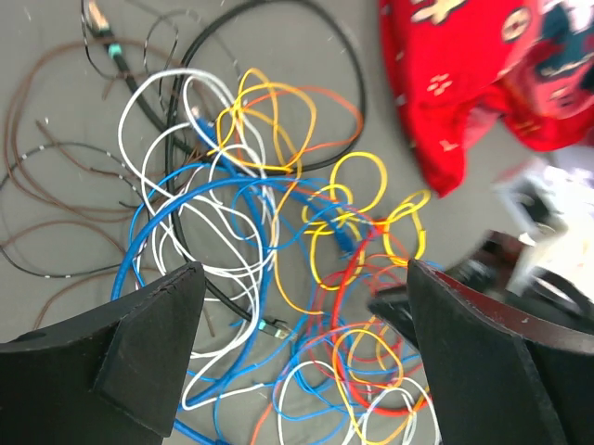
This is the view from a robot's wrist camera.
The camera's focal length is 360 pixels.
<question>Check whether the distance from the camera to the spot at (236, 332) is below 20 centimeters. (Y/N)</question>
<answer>N</answer>
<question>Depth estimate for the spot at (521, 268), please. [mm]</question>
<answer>Maybe 221 millimeters.</answer>
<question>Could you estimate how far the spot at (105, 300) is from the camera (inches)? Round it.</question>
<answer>11 inches.</answer>
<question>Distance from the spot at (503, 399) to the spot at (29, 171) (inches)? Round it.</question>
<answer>12 inches</answer>
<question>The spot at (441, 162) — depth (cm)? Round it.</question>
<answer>Roughly 44 centimeters from the viewpoint.</answer>
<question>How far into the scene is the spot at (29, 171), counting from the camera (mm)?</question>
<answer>Roughly 264 millimeters.</answer>
